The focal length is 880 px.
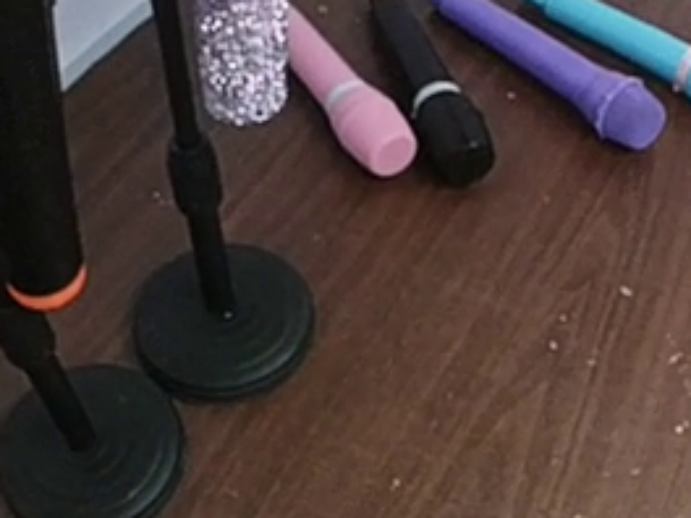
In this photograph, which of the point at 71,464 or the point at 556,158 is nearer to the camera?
the point at 71,464

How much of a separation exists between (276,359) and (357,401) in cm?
5.2

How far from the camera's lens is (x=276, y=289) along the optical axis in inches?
20.68

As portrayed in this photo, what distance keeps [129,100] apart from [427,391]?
0.341 metres

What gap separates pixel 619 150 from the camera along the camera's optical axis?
621mm

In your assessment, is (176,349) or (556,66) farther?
(556,66)

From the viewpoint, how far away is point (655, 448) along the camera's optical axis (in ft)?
1.531

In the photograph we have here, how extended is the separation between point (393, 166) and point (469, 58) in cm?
15.8

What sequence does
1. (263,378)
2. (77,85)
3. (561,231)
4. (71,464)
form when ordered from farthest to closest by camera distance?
(77,85) > (561,231) > (263,378) > (71,464)

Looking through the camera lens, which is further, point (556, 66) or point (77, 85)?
point (77, 85)

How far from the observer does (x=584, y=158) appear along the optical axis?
24.29 inches

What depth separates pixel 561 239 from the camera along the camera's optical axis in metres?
0.568

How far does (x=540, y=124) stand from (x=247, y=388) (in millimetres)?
304

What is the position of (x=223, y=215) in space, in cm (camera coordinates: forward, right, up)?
(58.7, -8.1, 2.9)

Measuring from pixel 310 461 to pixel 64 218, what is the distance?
0.224 meters

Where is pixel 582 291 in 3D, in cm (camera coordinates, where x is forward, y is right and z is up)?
(54.0, 14.9, -2.0)

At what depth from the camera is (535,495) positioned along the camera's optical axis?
1.483 feet

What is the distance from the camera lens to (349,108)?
0.598 metres

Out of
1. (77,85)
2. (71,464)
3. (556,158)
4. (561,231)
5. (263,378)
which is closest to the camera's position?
(71,464)

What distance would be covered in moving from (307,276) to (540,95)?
0.806 feet

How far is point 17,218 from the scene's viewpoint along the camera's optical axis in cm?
28.6

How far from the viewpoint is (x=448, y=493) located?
1.493 ft

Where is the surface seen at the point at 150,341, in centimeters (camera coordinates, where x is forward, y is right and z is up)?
(50.4, -11.4, -4.7)
